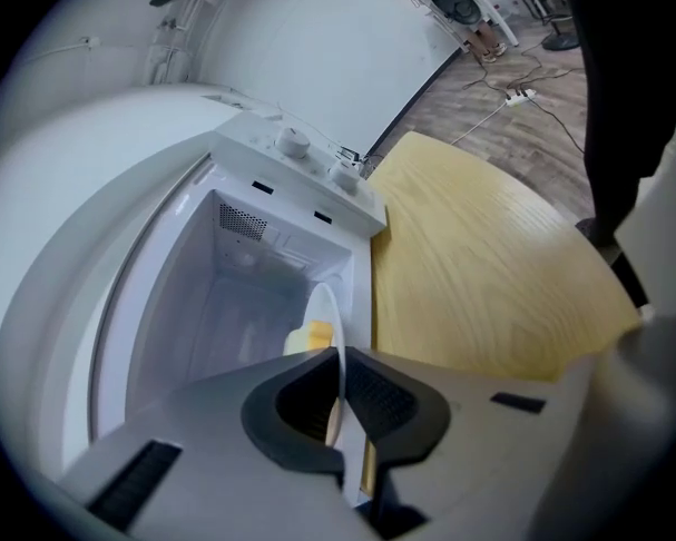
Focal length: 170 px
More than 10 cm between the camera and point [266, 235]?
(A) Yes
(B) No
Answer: A
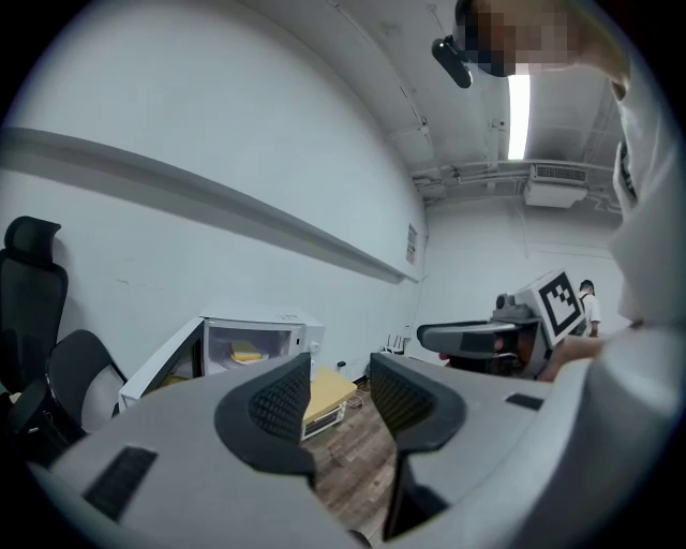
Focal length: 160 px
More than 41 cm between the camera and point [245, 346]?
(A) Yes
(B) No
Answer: A
